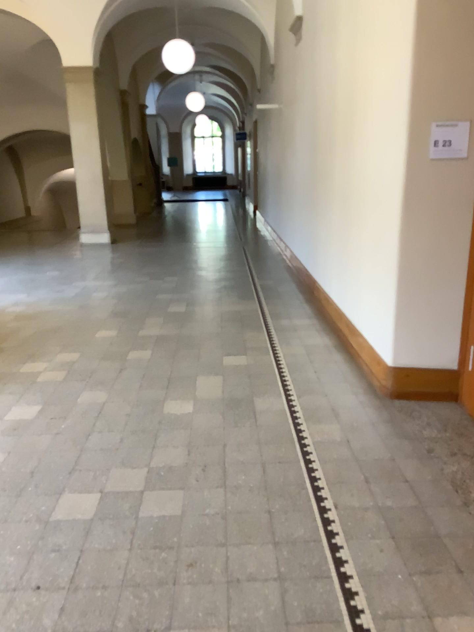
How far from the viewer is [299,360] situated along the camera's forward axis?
4.15m

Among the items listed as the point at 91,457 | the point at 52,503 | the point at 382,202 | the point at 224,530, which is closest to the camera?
the point at 224,530

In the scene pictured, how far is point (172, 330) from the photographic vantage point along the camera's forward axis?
4.91m

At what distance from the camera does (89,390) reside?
145 inches

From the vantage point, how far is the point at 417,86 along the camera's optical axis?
298 cm

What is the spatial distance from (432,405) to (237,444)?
1333 mm

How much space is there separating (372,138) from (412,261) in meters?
1.03

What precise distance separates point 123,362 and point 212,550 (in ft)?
7.40

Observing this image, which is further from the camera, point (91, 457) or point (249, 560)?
point (91, 457)

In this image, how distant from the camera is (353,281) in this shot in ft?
14.1

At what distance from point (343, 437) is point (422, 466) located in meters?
0.47

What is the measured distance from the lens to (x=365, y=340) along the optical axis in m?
4.02

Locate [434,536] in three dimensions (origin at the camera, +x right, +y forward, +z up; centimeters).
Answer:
(84, 220, -96)

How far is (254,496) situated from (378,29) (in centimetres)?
315

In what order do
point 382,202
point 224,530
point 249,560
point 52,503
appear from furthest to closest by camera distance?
point 382,202
point 52,503
point 224,530
point 249,560

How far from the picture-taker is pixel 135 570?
205 cm

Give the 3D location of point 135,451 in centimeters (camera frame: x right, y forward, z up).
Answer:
(-56, 289, -79)

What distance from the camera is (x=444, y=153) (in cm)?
306

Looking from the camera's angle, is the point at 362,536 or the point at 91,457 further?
the point at 91,457

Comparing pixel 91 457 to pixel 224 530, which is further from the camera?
pixel 91 457

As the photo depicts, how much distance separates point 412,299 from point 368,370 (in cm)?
72

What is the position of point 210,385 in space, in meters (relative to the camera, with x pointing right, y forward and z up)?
(-0.19, 3.76, -0.55)

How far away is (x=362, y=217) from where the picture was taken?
13.1ft
